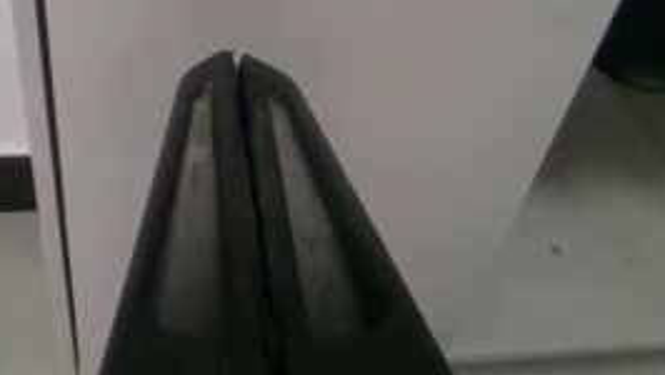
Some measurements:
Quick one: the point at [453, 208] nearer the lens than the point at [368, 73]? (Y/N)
N
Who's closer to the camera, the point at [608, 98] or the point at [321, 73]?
point at [321, 73]
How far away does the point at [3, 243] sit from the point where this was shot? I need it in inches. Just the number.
27.3
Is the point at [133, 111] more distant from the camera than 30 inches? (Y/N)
N
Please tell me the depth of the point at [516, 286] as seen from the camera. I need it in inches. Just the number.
23.9
